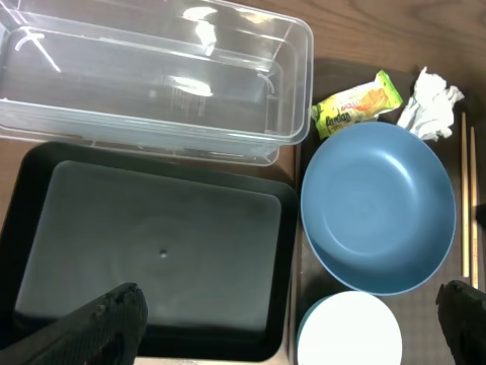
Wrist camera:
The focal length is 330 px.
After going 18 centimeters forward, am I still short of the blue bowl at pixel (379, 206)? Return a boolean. True
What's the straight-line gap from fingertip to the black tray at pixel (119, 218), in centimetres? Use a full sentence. Distance from the claw tips to the black tray at pixel (119, 218) is estimated at 31.0 centimeters.
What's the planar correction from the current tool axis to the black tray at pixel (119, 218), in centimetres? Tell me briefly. Go 18.1 centimeters left and 11.5 centimeters down.
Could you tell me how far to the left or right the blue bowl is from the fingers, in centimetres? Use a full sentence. The left-right offset of the blue bowl with respect to the end effector is 11.5 centimeters right.
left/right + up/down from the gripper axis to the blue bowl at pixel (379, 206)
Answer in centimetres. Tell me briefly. You'd move 11.5 centimeters right and 14.2 centimeters down.
